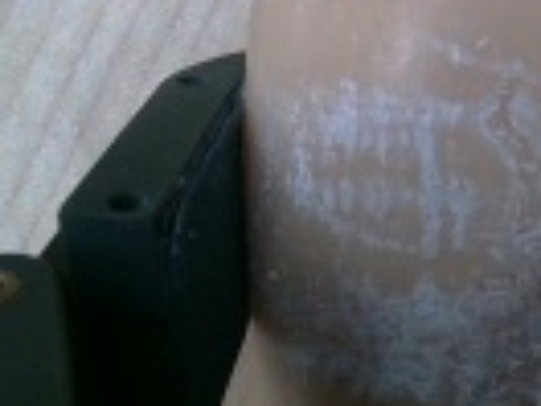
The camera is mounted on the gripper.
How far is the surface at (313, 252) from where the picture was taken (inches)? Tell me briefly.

Roughly 2.8 inches.

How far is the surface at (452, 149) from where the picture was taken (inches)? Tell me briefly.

Roughly 2.5 inches.

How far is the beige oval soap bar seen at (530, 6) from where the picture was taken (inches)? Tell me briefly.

Roughly 2.4 inches.

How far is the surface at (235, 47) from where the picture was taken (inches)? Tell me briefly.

Roughly 4.4 inches.

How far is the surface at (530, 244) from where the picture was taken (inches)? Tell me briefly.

Roughly 2.6 inches.

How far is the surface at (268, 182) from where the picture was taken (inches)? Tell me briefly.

Roughly 3.0 inches.

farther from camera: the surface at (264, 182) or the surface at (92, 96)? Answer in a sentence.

That would be the surface at (92, 96).

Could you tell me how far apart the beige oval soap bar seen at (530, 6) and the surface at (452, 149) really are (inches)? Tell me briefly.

About 0.5 inches, straight-line.

